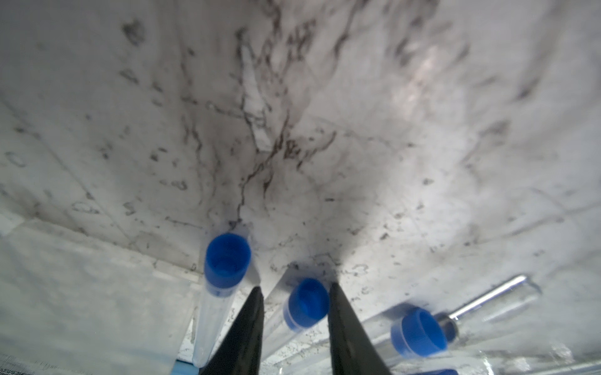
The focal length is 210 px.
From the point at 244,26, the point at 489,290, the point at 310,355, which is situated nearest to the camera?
the point at 244,26

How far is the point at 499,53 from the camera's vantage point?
0.04m

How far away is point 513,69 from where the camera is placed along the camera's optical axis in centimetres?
3.9

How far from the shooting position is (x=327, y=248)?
78 mm

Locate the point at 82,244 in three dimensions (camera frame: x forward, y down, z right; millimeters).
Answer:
(94, 27, -94)

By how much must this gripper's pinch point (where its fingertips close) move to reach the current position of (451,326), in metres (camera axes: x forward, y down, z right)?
(0.001, 0.012, 0.074)

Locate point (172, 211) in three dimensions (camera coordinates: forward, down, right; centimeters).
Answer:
(7.5, 1.1, -4.2)

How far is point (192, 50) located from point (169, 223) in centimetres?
6.0

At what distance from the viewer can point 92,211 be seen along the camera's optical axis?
3.14 inches

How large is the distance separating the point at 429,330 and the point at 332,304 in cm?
4.7

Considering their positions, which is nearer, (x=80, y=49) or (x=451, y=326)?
(x=80, y=49)

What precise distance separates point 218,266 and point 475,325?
0.409ft

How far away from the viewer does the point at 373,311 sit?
0.10m

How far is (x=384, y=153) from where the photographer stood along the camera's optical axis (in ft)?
0.17

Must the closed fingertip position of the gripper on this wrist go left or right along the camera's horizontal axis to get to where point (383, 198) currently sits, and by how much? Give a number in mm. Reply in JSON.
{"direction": "right", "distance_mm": 28}

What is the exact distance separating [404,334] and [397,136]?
91mm

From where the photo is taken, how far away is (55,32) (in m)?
0.04

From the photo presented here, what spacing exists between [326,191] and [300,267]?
0.04 meters

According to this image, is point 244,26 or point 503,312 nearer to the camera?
point 244,26

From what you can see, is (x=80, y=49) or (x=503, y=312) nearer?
(x=80, y=49)

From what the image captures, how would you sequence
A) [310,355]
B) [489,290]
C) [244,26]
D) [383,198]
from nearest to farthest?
[244,26] → [383,198] → [489,290] → [310,355]

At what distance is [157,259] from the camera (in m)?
0.10

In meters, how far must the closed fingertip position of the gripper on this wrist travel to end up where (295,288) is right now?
0.007

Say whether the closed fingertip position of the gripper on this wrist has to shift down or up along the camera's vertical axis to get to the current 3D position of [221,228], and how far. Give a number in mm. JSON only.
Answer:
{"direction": "up", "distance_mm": 34}

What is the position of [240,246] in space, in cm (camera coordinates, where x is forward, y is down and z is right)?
(7.4, 2.2, -1.8)

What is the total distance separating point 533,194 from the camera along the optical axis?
0.06 meters

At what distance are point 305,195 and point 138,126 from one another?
4.8cm
